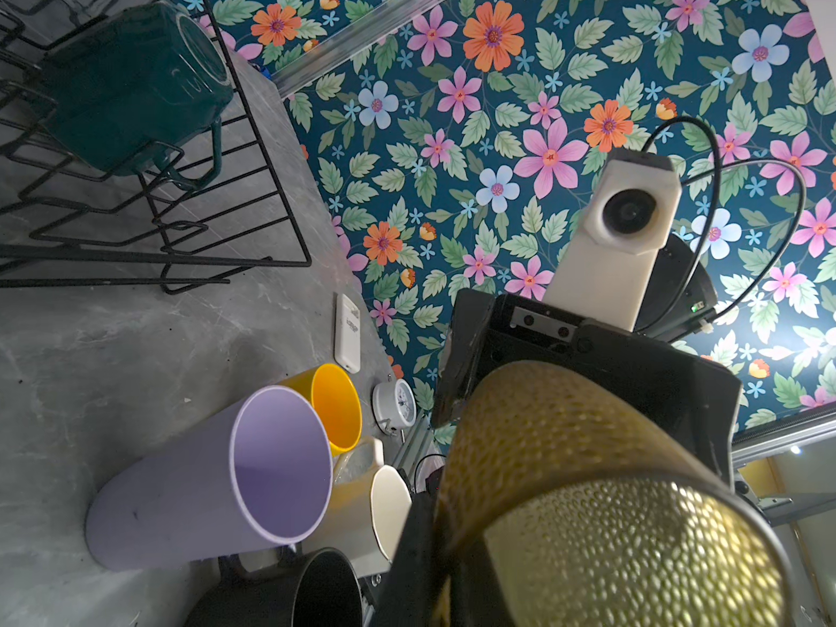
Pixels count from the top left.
(1) Which is the far one, the dark green mug or the cup at pixel (232, 489)?
Solution: the dark green mug
(2) Quick check: width of the cup at pixel (232, 489)? A rough figure will do.
Solution: 74mm
(3) What's the z-distance of the dish rack from the camera? A rough figure will do.
Solution: 270mm
